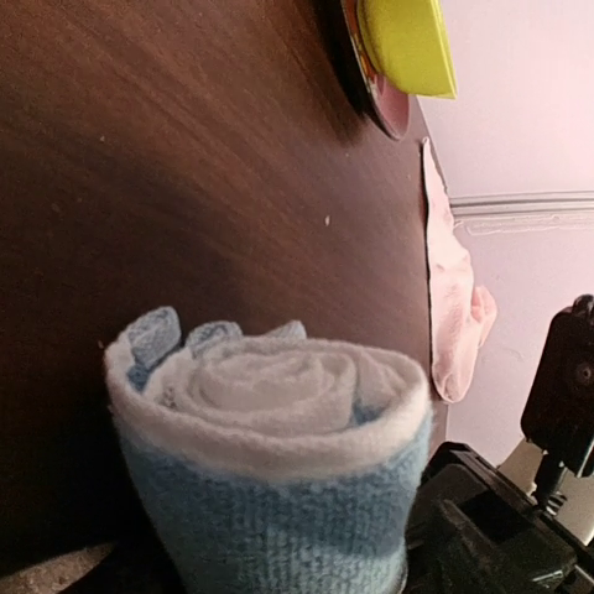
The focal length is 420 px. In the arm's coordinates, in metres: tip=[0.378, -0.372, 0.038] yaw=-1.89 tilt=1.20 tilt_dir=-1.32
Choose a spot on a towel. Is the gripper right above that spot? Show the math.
Towel: pixel (274, 448)
Where the gripper would land: (202, 501)
Error right in the picture ≈ -0.039 m (measured in the arm's xy plane; from this camera angle, the point appears right of the landing spot)
Error up in the picture ≈ 0.030 m
Picture right, in the arm's axes = (cos(yaw), sin(yaw)) = (cos(-1.89), sin(-1.89)) = (-0.314, -0.949)
Picture up, in the arm's axes = (-sin(yaw), cos(yaw)) = (0.949, -0.314)
Move = error right · picture right + error up · picture up = -0.039 · (-0.314, -0.949) + 0.030 · (0.949, -0.314) = (0.041, 0.028) m
Goal = tip + move = (0.378, -0.372) + (0.041, 0.028) = (0.419, -0.344) m
Length of the move = √(0.041² + 0.028²) = 0.050 m
Lined up (within 0.02 m)? 0.050 ≥ 0.02, so no
